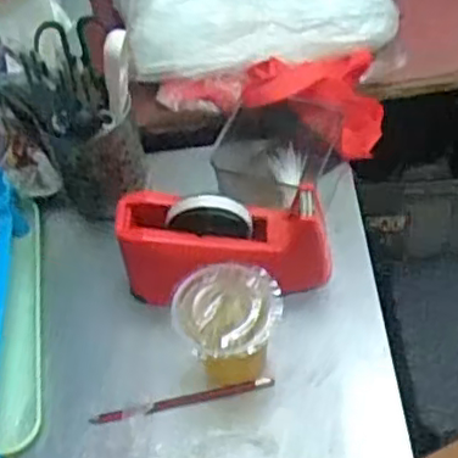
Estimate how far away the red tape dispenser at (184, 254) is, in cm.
75.4
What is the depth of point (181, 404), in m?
0.714
